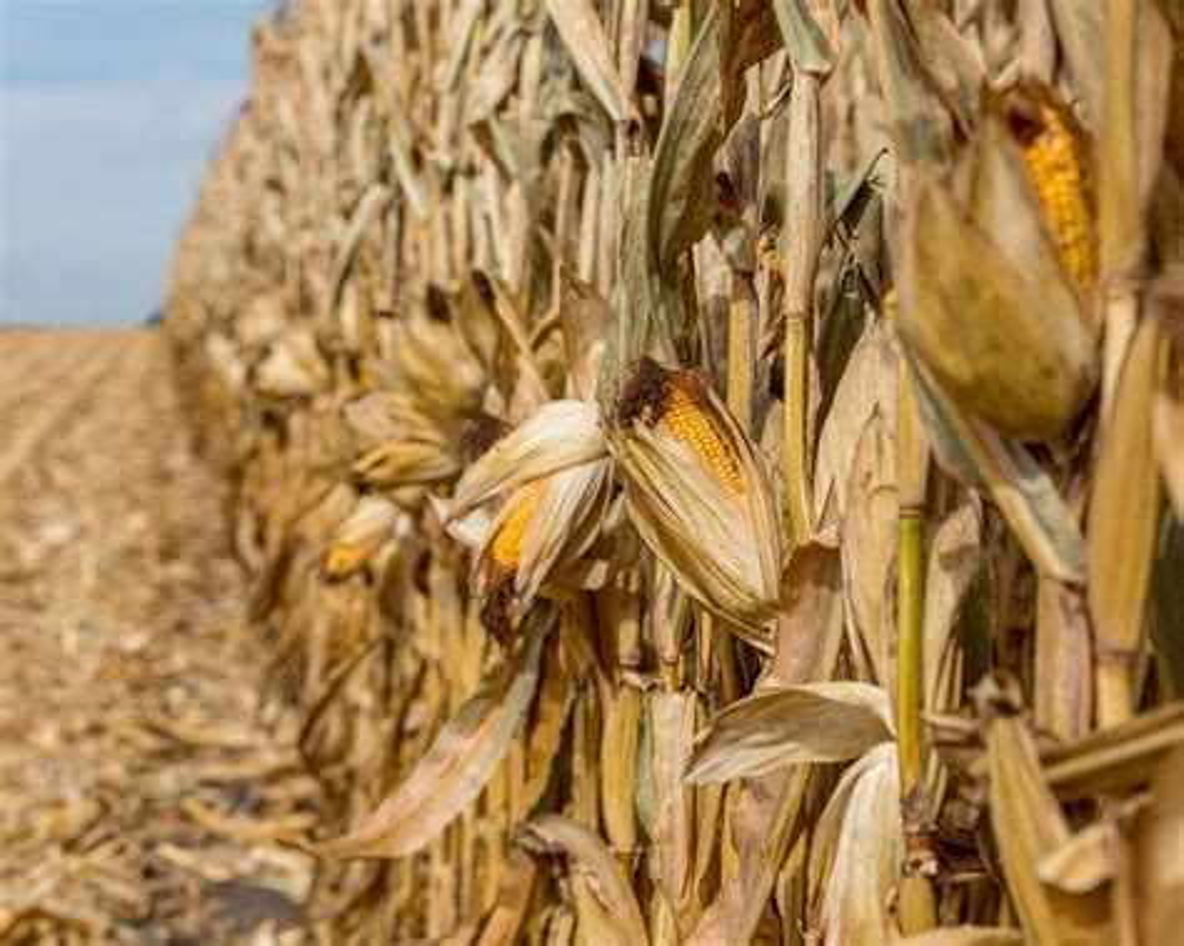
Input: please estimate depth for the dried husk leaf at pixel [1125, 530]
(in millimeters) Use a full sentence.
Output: The depth of the dried husk leaf at pixel [1125, 530] is 1508 millimeters.
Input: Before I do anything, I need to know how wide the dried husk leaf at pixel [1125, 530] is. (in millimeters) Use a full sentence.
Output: To fit around the dried husk leaf at pixel [1125, 530], the fingers should spread 37 millimeters.
